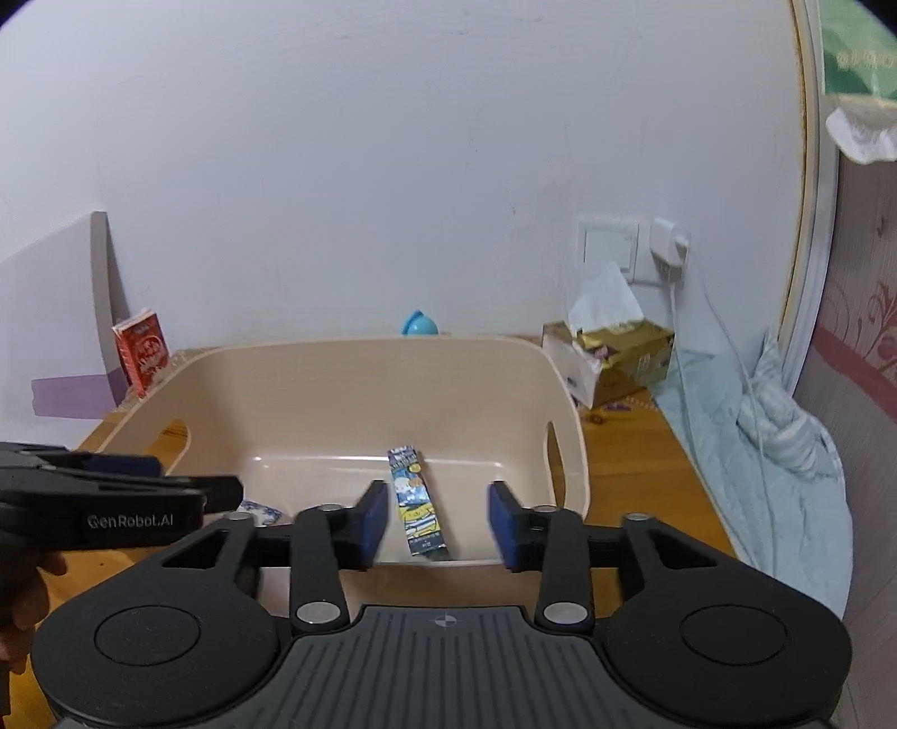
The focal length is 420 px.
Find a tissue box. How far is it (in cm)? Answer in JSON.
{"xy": [639, 350], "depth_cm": 41.9}
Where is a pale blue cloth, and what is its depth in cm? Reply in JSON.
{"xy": [730, 464], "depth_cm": 41.1}
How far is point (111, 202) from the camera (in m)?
0.500
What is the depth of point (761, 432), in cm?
42.5
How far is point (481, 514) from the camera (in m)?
0.313
